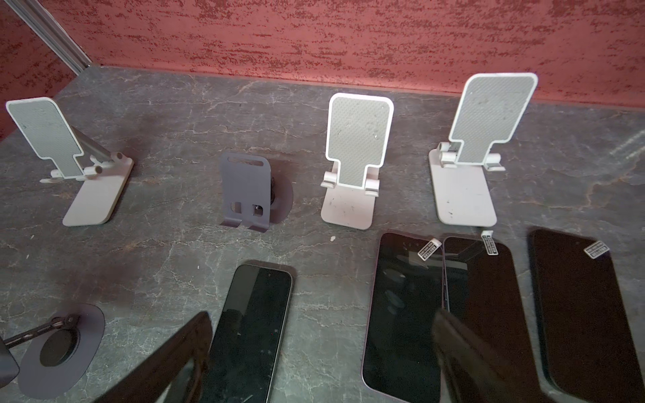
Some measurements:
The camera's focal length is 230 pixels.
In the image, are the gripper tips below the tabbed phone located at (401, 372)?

no

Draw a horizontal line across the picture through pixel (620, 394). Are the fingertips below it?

no

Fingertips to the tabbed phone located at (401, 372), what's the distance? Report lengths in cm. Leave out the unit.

17.2

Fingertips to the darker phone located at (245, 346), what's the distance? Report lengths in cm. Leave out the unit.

17.9

